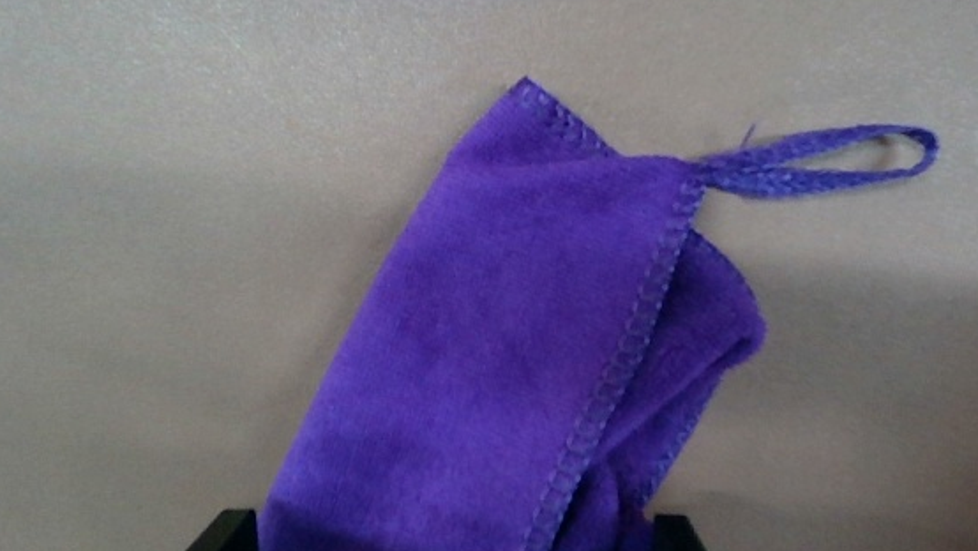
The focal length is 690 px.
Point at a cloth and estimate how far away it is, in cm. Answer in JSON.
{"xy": [521, 437], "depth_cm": 14.0}
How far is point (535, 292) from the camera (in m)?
0.14
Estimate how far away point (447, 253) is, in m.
0.15
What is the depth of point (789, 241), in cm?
15.7
